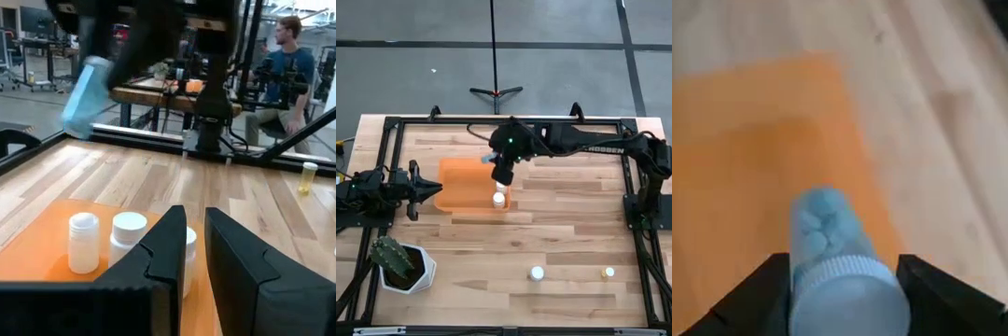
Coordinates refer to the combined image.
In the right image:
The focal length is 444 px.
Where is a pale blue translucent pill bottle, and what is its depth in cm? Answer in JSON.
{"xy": [833, 276], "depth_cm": 8.9}
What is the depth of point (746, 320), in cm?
7.1
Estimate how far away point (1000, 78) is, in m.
0.392
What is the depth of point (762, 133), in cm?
36.6
